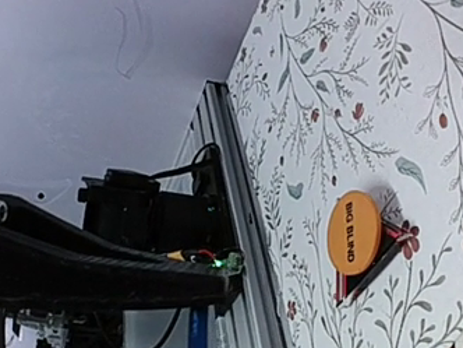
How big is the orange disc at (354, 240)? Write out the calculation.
Physical span ≈ 4.9 cm
Endpoints: (354, 190), (354, 276)
Span in the image = 276 - 190 = 86 px
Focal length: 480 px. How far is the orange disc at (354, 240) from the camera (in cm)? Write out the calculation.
Distance from the camera = focal length · physical span / span in the image = 480 · 4.9 / 86 = 27.3 cm
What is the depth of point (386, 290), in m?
0.238
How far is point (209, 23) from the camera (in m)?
0.588
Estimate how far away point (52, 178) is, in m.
0.744
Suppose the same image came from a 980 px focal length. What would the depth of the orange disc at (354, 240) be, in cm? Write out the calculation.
Distance from the camera = focal length · physical span / span in the image = 980 · 4.9 / 86 = 55.8 cm
